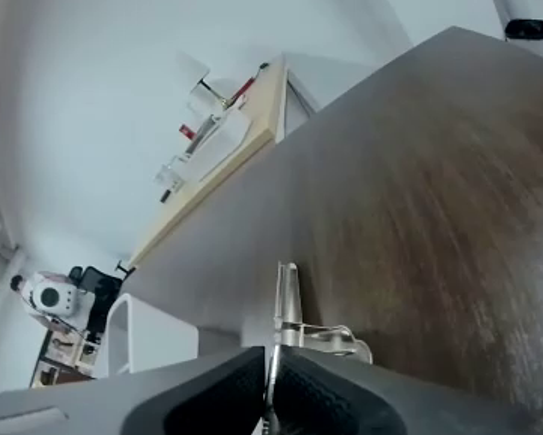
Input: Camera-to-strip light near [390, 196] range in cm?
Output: not in the image
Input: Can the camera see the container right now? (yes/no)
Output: yes
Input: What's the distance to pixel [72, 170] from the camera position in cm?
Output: 181.3 centimeters
